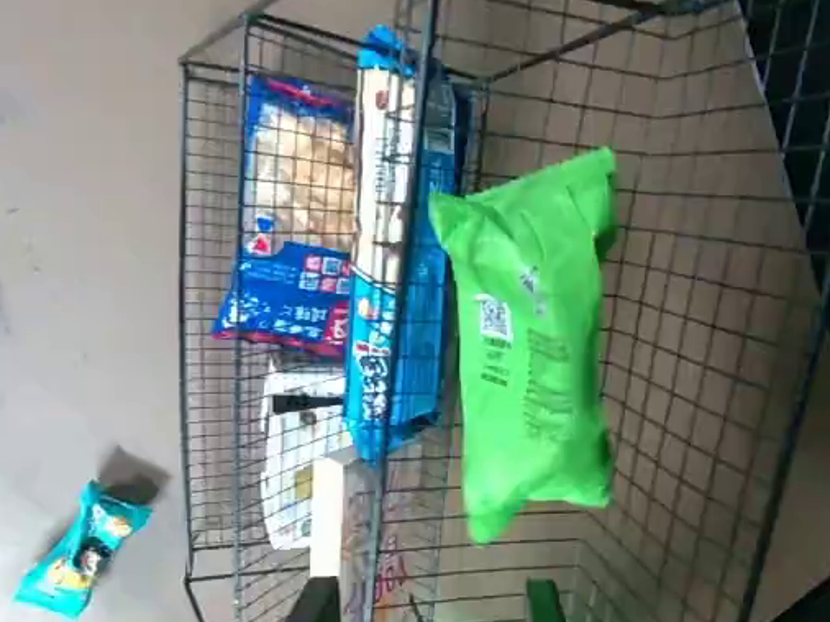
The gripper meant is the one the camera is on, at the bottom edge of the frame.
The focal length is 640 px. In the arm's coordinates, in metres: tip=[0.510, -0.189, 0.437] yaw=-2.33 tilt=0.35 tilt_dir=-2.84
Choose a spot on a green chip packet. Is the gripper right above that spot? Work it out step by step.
Green chip packet: at (527, 240)
Going straight down, the gripper lands at: (312, 321)
Offset right in the picture ≈ 0.040 m
Offset up in the picture ≈ 0.084 m
Picture right, in the arm's axes = (cos(yaw), sin(yaw)) = (cos(-2.33), sin(-2.33)) = (-0.688, -0.725)
Picture up, in the arm's axes = (-sin(yaw), cos(yaw)) = (0.725, -0.688)
Move = offset right · picture right + offset up · picture up = 0.040 · (-0.688, -0.725) + 0.084 · (0.725, -0.688) = (0.033, -0.087) m
New position = tip + move = (0.510, -0.189) + (0.033, -0.087) = (0.543, -0.276) m
Distance to move = √(0.033² + (-0.087)²) = 0.093 m
Lined up (within 0.02 m)? 0.093 ≥ 0.02, so no
